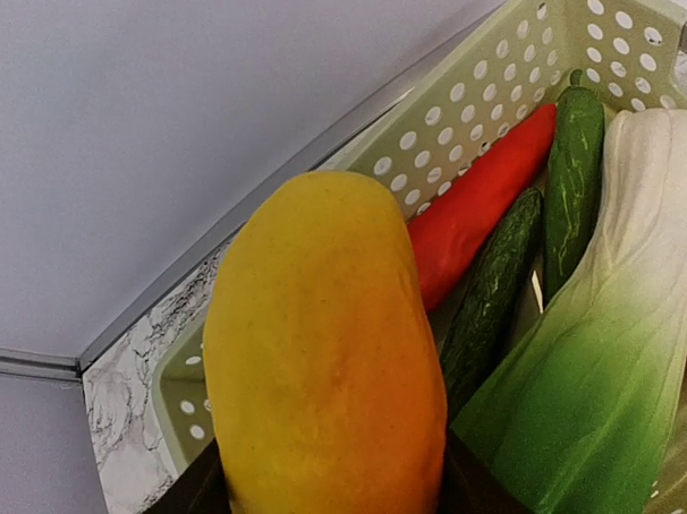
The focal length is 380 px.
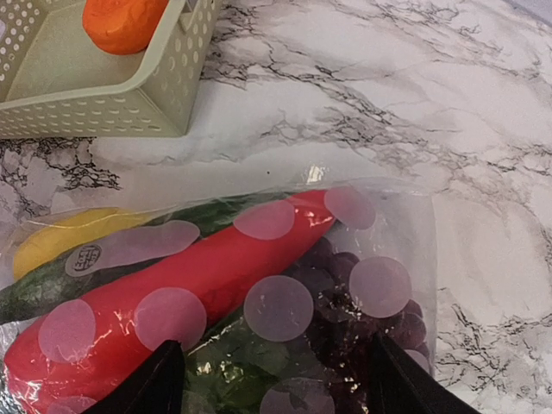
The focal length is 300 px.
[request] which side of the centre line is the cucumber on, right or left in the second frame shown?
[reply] left
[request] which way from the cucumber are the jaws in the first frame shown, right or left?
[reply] left
